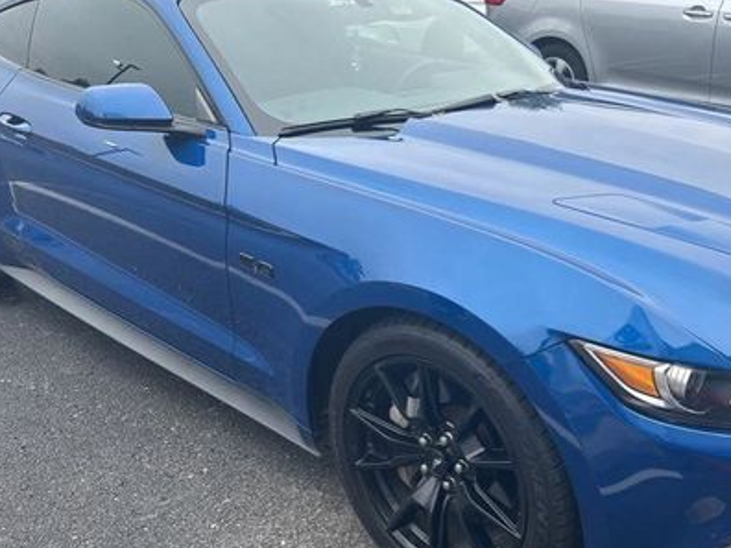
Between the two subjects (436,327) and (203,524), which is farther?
(203,524)

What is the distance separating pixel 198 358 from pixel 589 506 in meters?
1.46

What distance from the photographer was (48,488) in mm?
2876

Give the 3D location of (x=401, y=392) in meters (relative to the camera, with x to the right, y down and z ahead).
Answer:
(0.09, 0.29, 2.24)

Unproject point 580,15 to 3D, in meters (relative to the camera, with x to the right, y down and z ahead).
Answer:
(1.72, -2.08, 7.14)

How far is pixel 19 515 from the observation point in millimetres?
2741

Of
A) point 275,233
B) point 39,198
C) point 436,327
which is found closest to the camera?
point 436,327

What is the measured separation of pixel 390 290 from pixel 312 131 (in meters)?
0.74

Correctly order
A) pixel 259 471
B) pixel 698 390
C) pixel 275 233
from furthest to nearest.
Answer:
pixel 259 471 > pixel 275 233 > pixel 698 390

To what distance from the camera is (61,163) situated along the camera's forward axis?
3312 mm

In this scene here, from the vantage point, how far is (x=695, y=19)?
6.48m

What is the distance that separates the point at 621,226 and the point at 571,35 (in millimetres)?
5616

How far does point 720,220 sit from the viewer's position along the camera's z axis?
6.82 ft

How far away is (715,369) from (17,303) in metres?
3.39

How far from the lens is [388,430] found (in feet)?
7.54

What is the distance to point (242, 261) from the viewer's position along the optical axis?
2.59 m

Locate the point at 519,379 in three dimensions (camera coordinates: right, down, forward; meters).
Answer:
(0.33, 0.22, 1.91)

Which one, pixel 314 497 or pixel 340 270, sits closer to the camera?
pixel 340 270

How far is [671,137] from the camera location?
2.69 m

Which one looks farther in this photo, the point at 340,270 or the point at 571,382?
the point at 340,270

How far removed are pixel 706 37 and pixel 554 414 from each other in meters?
5.40

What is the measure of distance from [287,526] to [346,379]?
0.56 meters

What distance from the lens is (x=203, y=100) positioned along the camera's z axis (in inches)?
111
